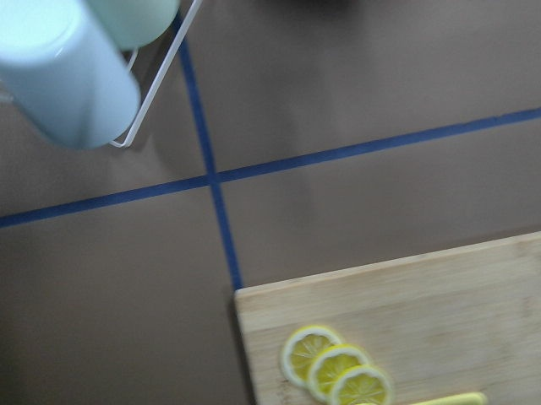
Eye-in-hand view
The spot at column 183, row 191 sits 36.2 centimetres from the camera.
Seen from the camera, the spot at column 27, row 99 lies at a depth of 22.0 centimetres.
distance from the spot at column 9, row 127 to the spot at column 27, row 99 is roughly 17.1 centimetres
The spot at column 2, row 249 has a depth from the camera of 36.4 centimetres.
